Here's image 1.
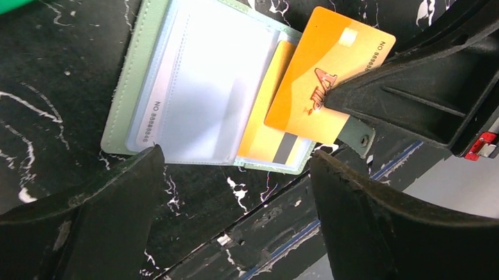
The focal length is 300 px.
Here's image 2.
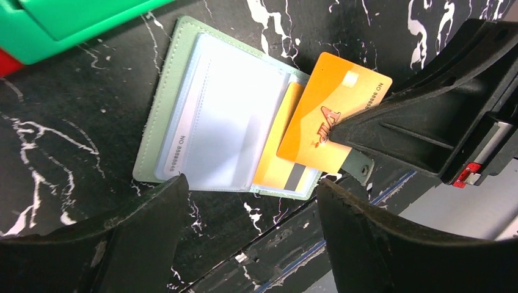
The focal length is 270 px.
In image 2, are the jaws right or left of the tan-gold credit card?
Left
